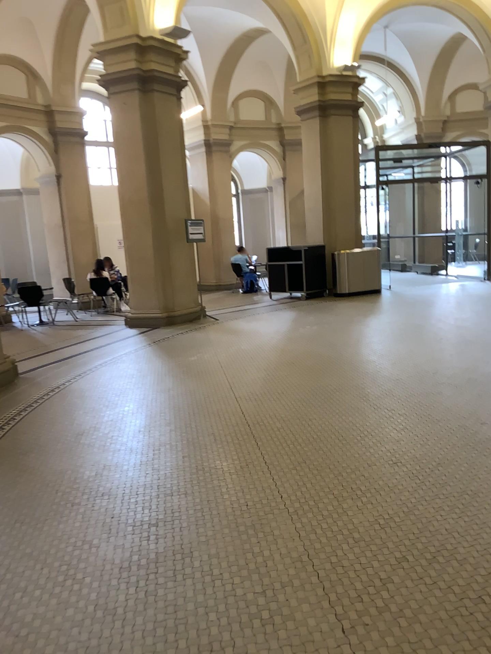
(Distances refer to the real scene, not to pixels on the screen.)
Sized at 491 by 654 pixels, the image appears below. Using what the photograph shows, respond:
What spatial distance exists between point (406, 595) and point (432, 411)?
2.22 metres

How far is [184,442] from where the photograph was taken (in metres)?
3.84

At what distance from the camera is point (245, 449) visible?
3633 mm

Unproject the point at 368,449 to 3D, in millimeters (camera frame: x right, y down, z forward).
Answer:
(779, 798, 3484)

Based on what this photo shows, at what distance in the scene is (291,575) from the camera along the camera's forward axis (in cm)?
226

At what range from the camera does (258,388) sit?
196 inches

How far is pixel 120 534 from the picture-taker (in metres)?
2.68

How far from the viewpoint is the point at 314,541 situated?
249 centimetres

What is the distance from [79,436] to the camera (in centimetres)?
410

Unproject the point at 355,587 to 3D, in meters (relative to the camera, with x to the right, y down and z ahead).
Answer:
(0.43, 1.04, 2.15)

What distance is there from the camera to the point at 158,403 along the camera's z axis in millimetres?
4754

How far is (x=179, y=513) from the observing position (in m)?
2.84

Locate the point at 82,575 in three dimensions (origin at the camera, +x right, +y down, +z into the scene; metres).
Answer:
(-0.72, 1.09, 2.37)

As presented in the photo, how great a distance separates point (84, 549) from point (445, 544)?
1653mm

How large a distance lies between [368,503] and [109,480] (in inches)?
60.7

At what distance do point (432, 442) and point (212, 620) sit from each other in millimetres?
2043
